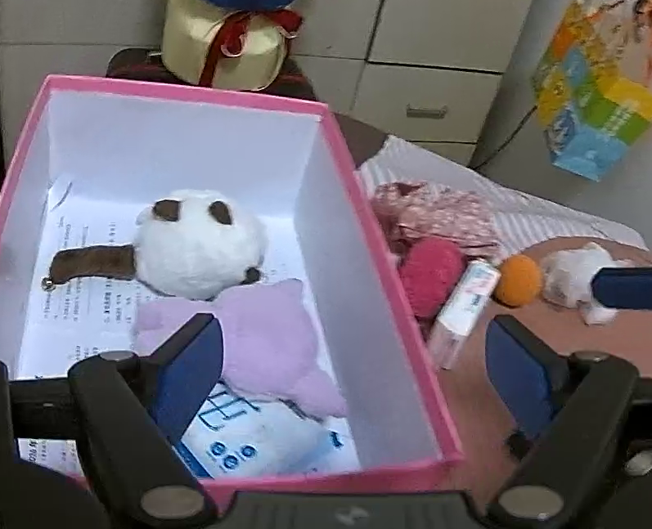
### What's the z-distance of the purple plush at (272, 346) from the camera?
12.8 inches

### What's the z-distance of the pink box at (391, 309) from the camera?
12.2 inches

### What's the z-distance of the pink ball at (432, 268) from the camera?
17.0 inches

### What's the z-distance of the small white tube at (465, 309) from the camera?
16.1 inches

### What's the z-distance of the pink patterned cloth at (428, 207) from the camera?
18.0 inches

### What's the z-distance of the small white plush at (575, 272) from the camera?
18.3 inches

